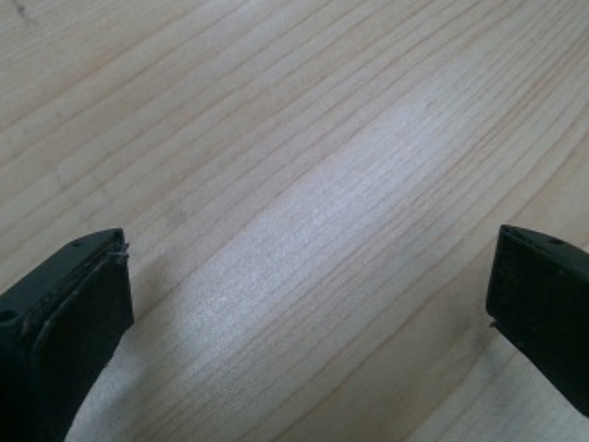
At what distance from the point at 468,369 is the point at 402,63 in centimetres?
10.1

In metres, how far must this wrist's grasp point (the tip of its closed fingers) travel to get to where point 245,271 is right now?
0.02

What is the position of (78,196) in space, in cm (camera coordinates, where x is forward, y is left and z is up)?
(11.9, 6.7, 0.8)

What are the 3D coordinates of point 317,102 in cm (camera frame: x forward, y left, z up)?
(13.5, -0.7, 4.0)

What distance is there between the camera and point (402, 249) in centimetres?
12.2

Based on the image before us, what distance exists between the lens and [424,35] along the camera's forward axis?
0.481ft

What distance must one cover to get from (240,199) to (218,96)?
3.8 centimetres

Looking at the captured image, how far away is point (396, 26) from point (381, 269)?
9.0cm

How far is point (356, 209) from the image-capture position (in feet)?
0.41

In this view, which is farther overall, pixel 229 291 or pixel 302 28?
pixel 302 28

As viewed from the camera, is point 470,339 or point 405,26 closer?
point 470,339

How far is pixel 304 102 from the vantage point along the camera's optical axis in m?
0.14

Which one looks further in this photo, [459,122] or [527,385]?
[459,122]

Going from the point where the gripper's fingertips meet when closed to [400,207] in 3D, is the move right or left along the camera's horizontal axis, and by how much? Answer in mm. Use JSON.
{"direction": "right", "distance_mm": 30}

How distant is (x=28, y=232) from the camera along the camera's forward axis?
115 millimetres

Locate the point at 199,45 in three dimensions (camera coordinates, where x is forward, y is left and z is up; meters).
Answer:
(0.140, 0.034, 0.063)

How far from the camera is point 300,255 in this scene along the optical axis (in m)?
0.12

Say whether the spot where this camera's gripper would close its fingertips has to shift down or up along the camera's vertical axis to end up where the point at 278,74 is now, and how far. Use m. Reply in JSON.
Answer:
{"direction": "up", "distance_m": 0.057}

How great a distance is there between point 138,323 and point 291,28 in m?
0.11

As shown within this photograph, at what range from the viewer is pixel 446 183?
5.09 inches

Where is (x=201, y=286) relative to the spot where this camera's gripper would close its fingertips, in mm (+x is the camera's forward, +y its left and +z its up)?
(1, 29, -12)

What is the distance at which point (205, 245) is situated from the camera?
0.12 metres

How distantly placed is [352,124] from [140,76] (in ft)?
0.24

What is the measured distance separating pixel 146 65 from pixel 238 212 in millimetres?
64

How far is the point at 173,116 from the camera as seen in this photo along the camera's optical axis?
0.13 m
